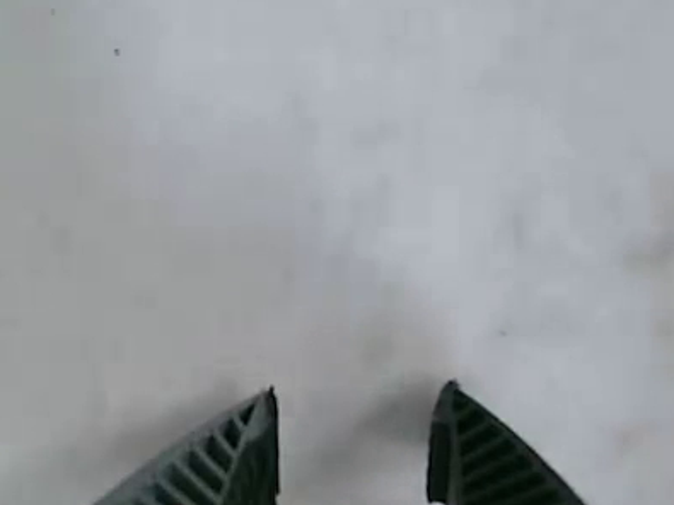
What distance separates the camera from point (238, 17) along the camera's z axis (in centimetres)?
13.0

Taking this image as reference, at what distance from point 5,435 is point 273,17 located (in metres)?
0.086

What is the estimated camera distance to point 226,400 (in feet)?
0.434

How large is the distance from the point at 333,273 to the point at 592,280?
0.141ft

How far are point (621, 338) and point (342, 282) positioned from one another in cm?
4.7

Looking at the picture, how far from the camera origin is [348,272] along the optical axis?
13.1cm

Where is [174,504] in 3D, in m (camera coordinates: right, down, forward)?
(-0.021, 0.032, 0.098)

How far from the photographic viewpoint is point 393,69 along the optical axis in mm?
129

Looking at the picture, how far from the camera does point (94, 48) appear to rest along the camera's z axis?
0.437ft

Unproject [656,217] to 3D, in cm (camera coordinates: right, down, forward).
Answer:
(5.2, -0.6, 12.8)

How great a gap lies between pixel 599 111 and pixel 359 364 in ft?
0.189

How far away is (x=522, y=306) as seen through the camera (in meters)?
0.129

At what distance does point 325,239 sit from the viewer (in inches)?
5.17

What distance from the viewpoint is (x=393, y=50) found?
0.427 ft

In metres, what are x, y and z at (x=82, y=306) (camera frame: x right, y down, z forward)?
(-0.044, 0.009, 0.134)

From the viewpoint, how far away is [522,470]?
10.8 centimetres

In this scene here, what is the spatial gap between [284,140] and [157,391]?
0.049 metres

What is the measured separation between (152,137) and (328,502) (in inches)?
2.73
